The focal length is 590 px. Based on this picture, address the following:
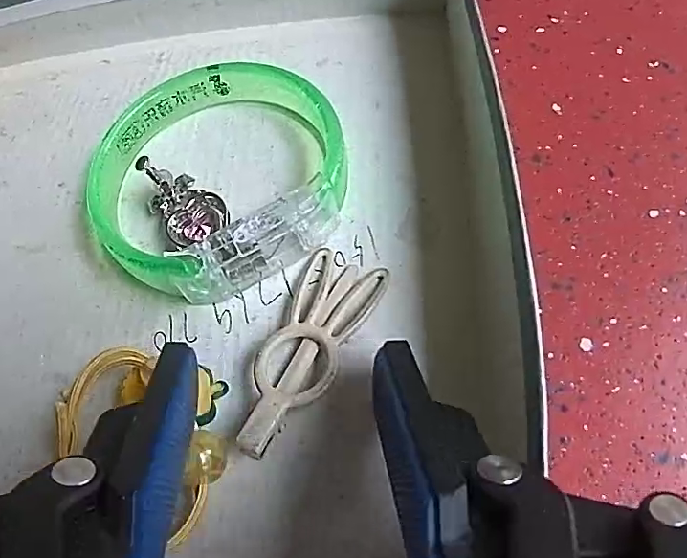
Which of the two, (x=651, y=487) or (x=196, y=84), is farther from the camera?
(x=196, y=84)

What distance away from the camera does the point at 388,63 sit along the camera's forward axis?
0.183m

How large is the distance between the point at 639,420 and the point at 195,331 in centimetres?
11.6

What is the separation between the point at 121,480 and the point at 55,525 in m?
0.013

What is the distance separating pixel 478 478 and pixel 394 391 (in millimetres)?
27

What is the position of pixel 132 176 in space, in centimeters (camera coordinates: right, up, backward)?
(-6.5, 3.1, -17.2)

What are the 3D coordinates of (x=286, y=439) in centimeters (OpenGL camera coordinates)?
(-1.3, -3.8, -13.5)

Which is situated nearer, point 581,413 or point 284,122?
point 581,413

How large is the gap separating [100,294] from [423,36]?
13.2 cm

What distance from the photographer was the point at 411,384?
10.5 cm

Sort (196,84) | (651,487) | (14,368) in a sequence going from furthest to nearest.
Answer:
(196,84), (14,368), (651,487)

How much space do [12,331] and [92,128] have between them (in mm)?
76

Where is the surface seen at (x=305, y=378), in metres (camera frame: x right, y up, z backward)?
(-0.009, -0.024, -0.139)

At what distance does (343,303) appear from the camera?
146 millimetres

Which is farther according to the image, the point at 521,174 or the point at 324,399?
the point at 521,174

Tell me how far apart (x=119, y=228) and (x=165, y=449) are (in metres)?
0.088

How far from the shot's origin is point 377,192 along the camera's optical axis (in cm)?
16.1

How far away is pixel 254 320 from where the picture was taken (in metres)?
0.149

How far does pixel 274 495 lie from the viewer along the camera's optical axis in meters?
0.130

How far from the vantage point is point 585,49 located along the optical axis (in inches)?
7.14

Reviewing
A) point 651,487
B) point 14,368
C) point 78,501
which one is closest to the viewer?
point 78,501

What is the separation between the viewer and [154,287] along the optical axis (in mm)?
153

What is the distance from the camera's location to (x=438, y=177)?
0.529ft
